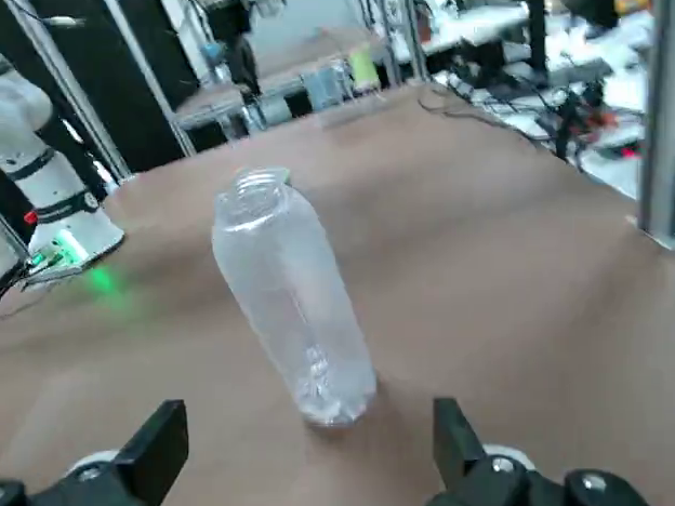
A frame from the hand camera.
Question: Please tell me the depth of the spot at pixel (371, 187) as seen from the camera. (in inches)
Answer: 32.9 inches

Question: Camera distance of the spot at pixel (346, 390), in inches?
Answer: 15.2 inches

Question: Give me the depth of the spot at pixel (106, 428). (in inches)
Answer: 19.3 inches

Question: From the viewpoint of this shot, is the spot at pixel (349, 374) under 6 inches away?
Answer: no

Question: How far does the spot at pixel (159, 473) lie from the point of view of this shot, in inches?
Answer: 4.6 inches

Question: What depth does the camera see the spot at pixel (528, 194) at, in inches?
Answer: 25.3 inches

